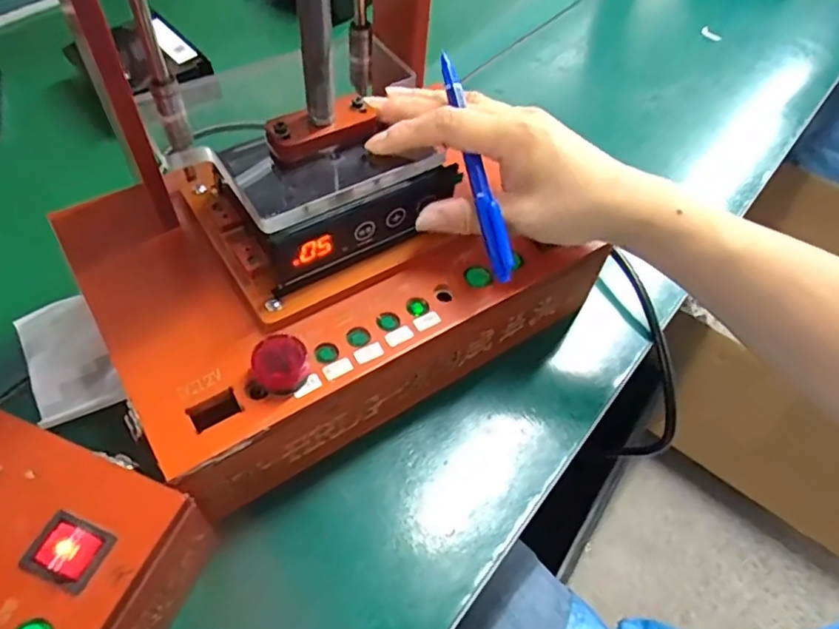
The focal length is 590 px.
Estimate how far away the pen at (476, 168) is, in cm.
32.4
